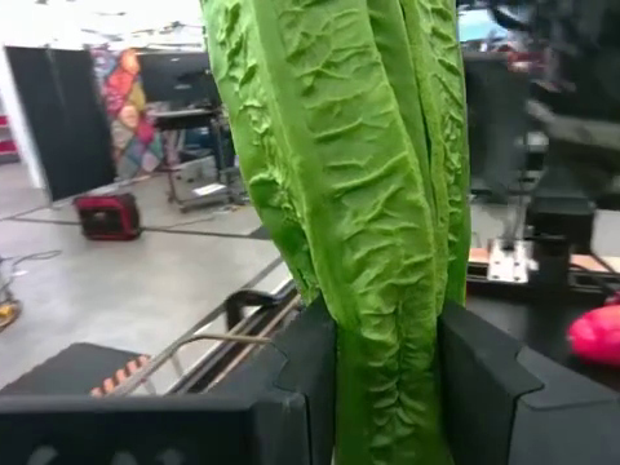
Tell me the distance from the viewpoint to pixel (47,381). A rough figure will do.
1.93 m.
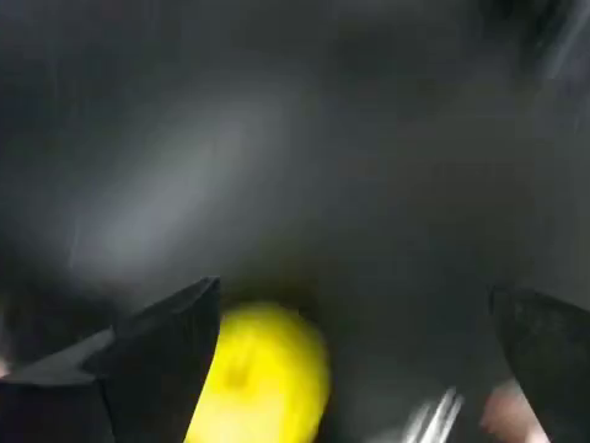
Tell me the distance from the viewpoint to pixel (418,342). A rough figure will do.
0.24 m.
